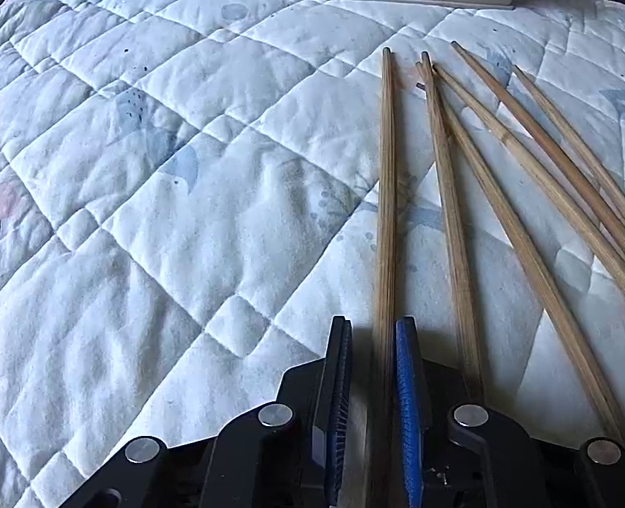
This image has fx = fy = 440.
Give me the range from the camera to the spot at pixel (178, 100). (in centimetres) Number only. 19.8
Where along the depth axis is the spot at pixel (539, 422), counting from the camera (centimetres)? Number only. 11.4
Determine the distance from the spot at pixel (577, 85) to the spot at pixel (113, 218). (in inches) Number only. 11.3
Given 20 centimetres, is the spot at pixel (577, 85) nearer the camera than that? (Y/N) N
